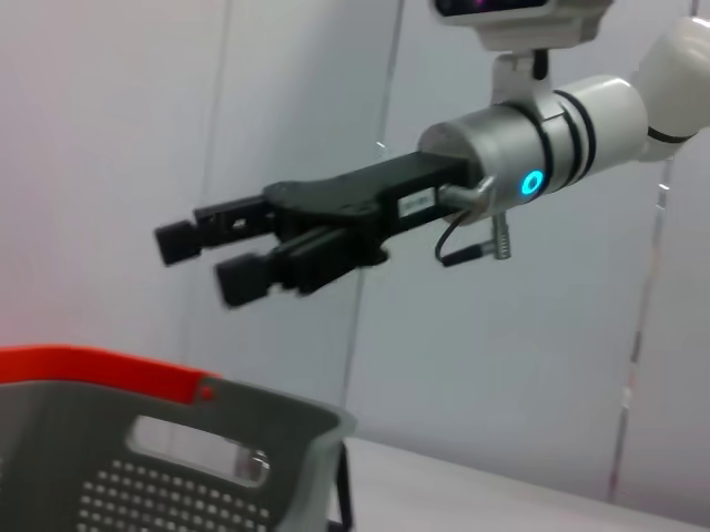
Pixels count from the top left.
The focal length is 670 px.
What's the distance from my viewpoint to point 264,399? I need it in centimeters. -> 42.9 cm
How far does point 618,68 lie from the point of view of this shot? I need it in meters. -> 0.912 m
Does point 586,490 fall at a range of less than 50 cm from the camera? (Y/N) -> N
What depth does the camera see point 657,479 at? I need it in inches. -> 34.8 in
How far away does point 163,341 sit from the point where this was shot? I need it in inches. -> 24.9 in
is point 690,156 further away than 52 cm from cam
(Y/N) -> Y
